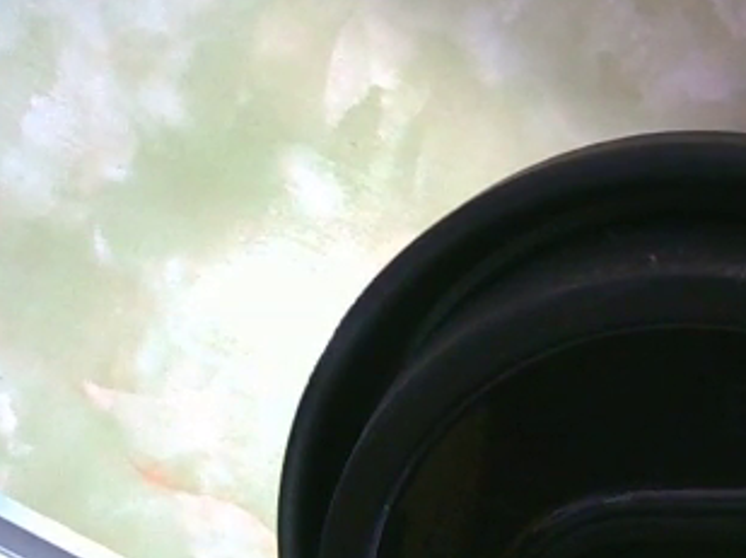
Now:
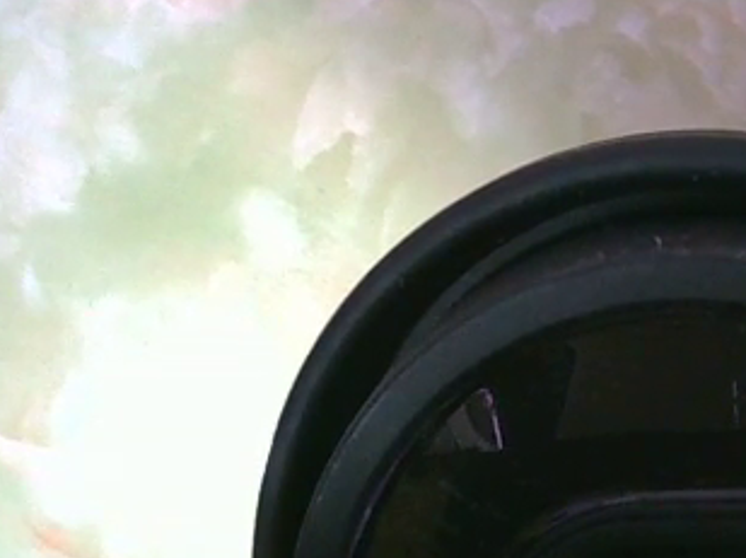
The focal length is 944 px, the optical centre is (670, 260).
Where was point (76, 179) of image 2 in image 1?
[129, 147]
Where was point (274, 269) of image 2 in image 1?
[319, 221]
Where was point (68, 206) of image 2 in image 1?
[125, 173]
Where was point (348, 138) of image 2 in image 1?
[376, 92]
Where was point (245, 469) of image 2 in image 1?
hidden
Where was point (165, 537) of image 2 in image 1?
[250, 469]
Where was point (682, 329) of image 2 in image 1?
moved
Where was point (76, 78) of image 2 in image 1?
[116, 50]
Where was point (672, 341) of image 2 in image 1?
moved
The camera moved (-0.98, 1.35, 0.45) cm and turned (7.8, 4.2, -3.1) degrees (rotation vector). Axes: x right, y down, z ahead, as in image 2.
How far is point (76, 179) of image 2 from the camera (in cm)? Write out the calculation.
Same point in image 1: (129, 147)
Lens distortion: too large to triangulate
Estimated depth ≈ 20.3 cm
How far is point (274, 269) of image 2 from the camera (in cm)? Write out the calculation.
Same point in image 1: (319, 221)
Lens distortion: small
Corrected for the turn = (319, 221) rotated by (-7.8, -4.2, 3.1) degrees = (236, 329)
Disparity in y = 329 − 269 = 60 px
Pixels from centre = 329 − 260 = 69 px
Depth = (focal length × move down − pixels from centre × move ahead) ÷ disparity = (944 × 1.35 − 69 × 0.45) ÷ 60 = (1274.4 − 31.05) ÷ 60 = 1243.35 ÷ 60 = 20.7 cm
